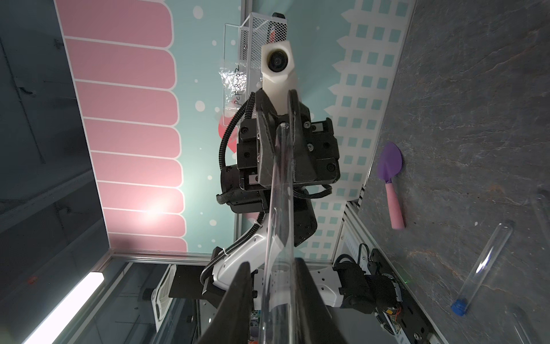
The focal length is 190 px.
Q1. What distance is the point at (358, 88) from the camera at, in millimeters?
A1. 605 millimeters or so.

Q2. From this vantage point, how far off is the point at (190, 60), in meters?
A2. That's 0.565 meters.

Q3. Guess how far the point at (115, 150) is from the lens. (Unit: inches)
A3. About 25.6 inches from the camera.

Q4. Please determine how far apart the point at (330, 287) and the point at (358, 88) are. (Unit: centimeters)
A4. They're about 53.2 centimeters apart.

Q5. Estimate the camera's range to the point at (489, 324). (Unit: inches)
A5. It's about 11.1 inches away.

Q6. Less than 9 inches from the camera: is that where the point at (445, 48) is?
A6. no

